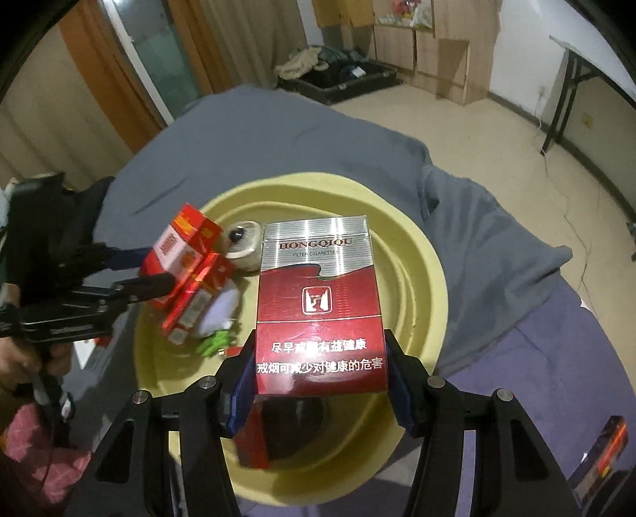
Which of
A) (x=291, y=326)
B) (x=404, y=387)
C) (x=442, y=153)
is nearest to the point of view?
(x=404, y=387)

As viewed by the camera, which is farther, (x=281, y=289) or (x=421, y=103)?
(x=421, y=103)

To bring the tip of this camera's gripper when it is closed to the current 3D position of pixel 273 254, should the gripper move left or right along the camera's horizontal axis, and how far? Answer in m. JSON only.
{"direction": "left", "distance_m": 0.026}

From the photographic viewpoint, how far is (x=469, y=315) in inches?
5.53

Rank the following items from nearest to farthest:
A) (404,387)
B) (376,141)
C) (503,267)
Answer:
1. (404,387)
2. (503,267)
3. (376,141)

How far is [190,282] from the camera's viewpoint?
0.538 feet

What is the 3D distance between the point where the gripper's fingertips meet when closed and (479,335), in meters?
0.106

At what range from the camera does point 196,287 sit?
163 mm

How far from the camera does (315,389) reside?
3.71 inches

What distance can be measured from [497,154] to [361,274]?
1.205 meters

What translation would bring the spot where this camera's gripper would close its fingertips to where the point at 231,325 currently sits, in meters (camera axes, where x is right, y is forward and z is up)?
(-0.074, 0.055, -0.006)

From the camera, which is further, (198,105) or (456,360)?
(198,105)

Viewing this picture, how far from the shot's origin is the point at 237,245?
189mm

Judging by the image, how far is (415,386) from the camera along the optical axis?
78 millimetres

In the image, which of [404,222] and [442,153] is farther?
[442,153]

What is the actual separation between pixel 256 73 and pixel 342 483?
1.870m

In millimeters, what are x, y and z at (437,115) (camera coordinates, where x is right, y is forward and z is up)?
(618, 1030, 840)

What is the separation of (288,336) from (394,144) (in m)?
0.223

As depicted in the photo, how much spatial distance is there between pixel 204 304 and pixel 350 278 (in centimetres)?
12.1

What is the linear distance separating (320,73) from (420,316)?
1603mm

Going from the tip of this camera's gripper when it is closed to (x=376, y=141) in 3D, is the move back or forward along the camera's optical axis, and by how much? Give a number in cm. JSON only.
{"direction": "forward", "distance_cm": 10.8}

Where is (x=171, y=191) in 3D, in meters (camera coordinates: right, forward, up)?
(-0.217, 0.293, 0.114)

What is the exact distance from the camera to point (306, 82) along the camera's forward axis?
1154mm

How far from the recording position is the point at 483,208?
0.163 meters

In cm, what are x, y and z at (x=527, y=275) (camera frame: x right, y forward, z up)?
(15.1, 13.5, -0.3)

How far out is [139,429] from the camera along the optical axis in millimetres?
48

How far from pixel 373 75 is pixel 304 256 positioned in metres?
1.570
